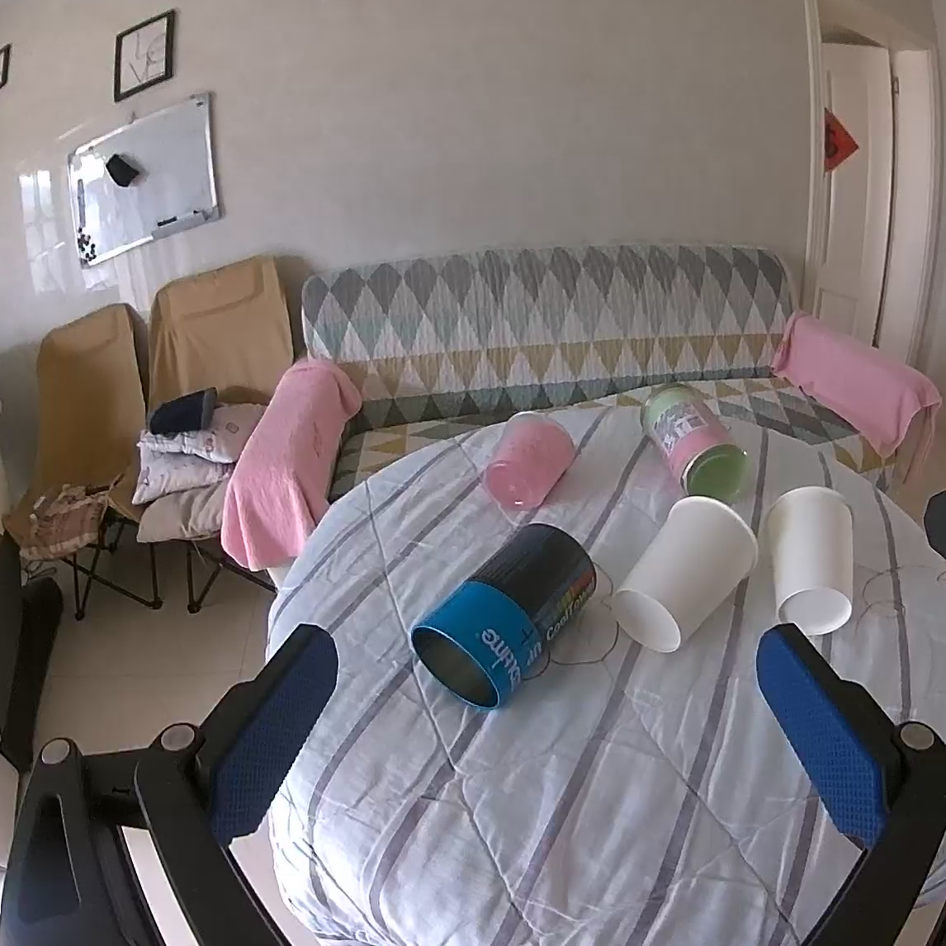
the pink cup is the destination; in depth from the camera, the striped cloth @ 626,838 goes farther
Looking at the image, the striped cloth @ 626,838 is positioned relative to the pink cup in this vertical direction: down.
